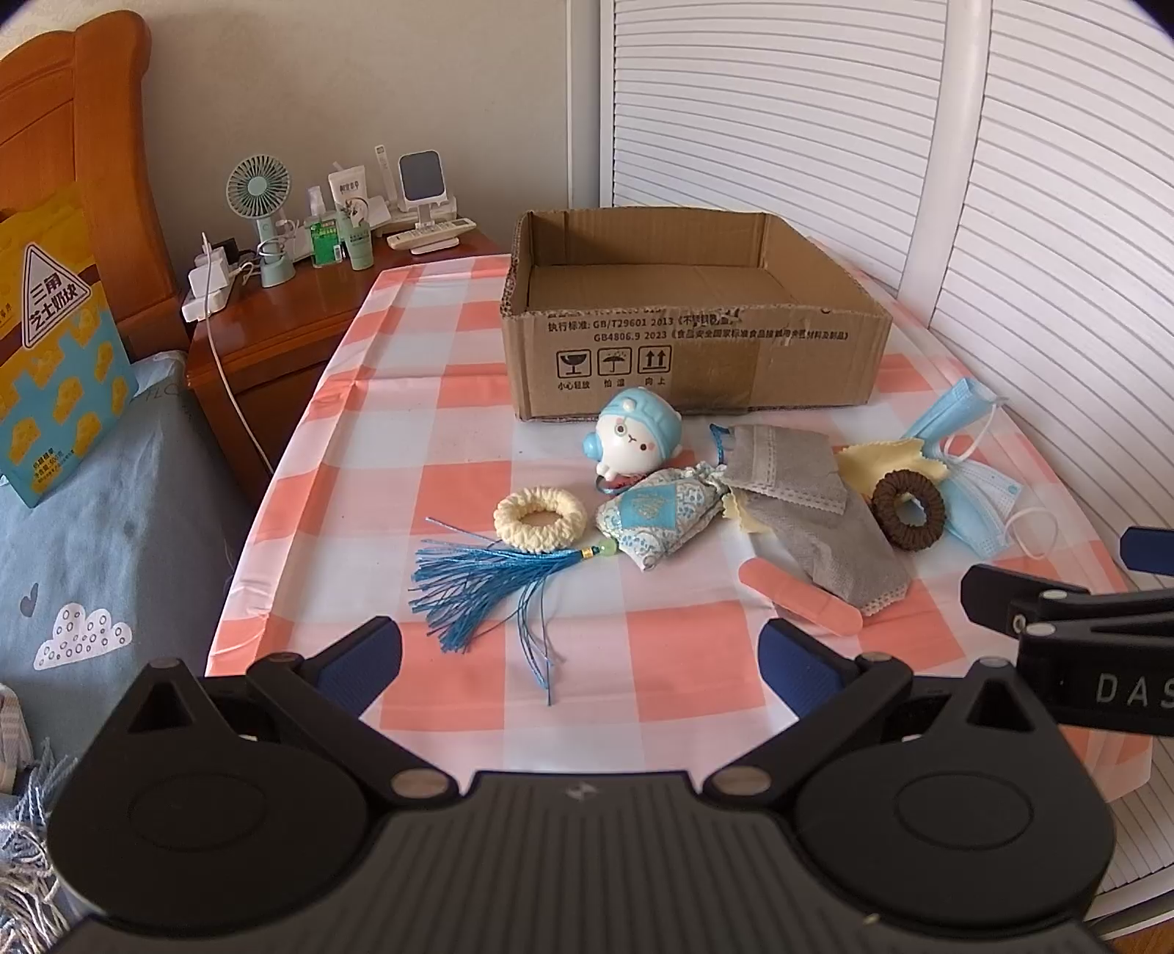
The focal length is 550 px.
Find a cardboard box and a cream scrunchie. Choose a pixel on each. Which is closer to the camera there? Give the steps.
Cardboard box: at (752, 332), depth ≈ 31.0 cm
Cream scrunchie: at (527, 538), depth ≈ 27.1 cm
Depths: 27.1 < 31.0
Closer: cream scrunchie
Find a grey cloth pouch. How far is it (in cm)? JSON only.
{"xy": [841, 548], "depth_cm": 24.9}
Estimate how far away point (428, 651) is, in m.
0.238
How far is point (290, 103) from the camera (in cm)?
66.6
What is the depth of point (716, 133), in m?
0.703
